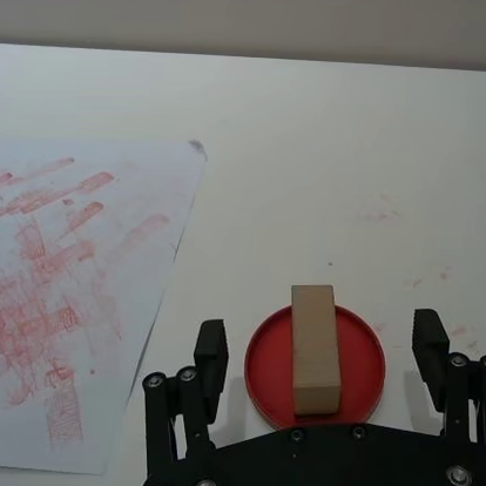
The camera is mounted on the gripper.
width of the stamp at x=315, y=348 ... 0.019 metres
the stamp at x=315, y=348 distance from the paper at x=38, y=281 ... 0.162 metres
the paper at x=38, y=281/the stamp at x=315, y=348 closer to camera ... The stamp
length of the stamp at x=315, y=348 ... 0.055 metres
